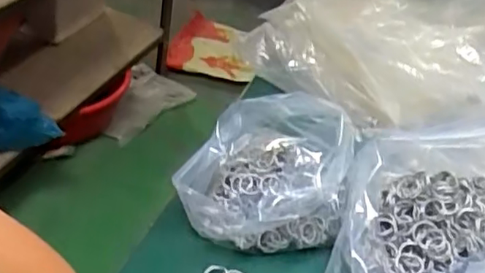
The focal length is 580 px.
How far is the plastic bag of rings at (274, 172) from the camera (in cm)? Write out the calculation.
Opposite edges: (175, 173), (347, 172)
Physical size ≈ 15.5 cm
Size in the image = √((347 - 175)² + (173 - 172)²) = 172 px
Distance from the camera = focal length × physical size / size in the image = 580 × 15.5 / 172 = 52.3 cm
